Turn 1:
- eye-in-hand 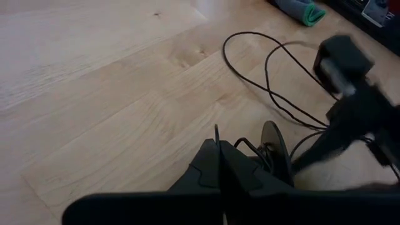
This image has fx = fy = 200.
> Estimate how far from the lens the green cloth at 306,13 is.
approximately 33.1 centimeters
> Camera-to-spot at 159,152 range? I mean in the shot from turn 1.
approximately 15.0 centimeters
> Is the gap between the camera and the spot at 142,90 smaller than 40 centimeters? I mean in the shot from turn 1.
yep
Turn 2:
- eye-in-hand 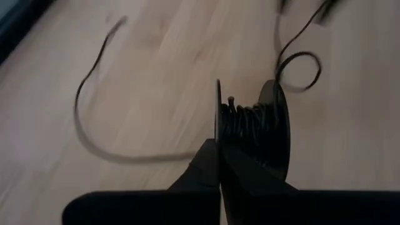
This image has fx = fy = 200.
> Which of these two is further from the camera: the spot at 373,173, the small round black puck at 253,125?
the spot at 373,173
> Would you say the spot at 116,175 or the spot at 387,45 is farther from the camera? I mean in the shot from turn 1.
the spot at 387,45
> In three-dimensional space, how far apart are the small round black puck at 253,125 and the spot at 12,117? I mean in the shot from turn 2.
approximately 22.9 centimeters
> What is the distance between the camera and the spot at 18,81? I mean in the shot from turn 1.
approximately 14.4 centimeters
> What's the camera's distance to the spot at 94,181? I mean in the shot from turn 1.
approximately 12.6 centimeters
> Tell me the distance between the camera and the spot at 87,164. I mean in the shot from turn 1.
approximately 13.0 centimeters
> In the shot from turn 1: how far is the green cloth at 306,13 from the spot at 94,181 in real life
approximately 37.9 centimeters
